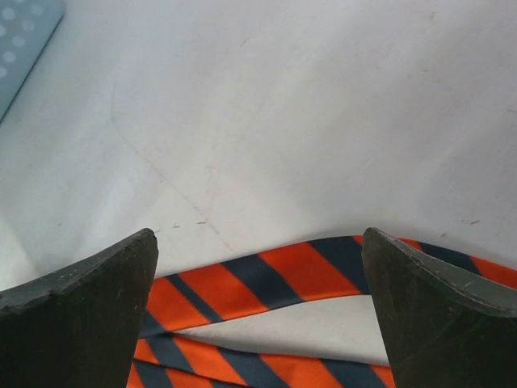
How far must the arm move sideways so the gripper is aligned with the fabric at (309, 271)?
Options: 2.9cm right | 2.9cm left
Answer: 2.9cm right
I'd like the distance from the camera to the fabric.
Options: 9.4cm | 13.6cm | 28.1cm | 19.5cm
Answer: 19.5cm
